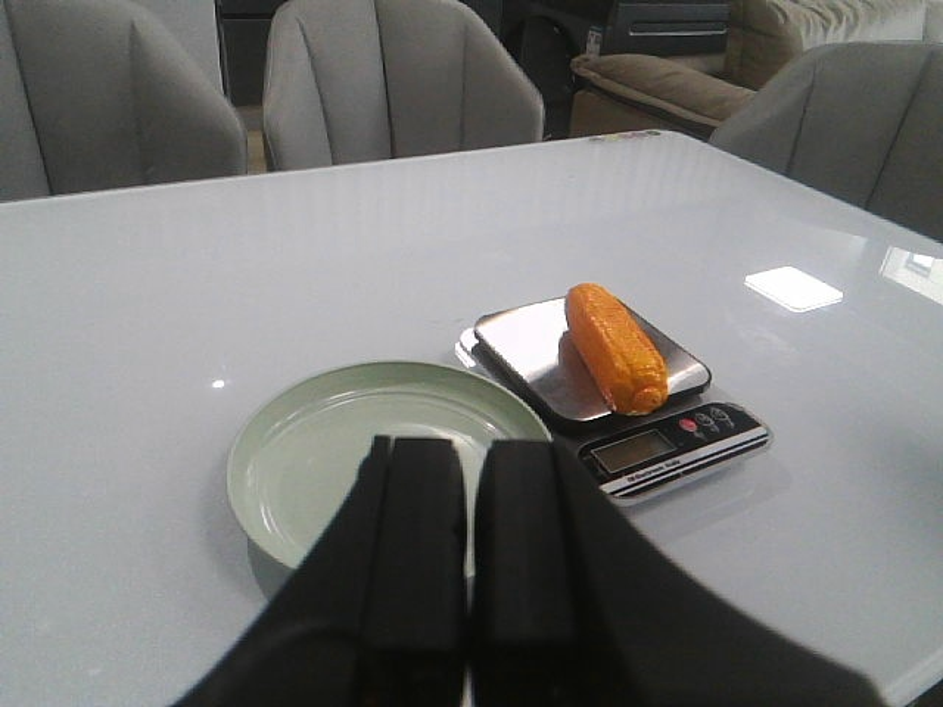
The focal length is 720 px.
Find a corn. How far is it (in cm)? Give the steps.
Pixel: (626, 367)
Edges: (586, 364), (643, 331)
Size in the image = sqrt((643 - 586)^2 + (364 - 331)^2) = 66 px
Real size ≈ 4.5 cm
Depth = focal length * real size / size in the image = 720 * 4.5 / 66 = 49.1 cm
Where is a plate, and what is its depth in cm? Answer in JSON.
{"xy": [296, 457], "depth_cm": 46.1}
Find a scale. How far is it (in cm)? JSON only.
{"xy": [640, 457], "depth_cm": 46.4}
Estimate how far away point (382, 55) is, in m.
1.23
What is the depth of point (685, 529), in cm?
44.9
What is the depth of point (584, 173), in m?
0.98
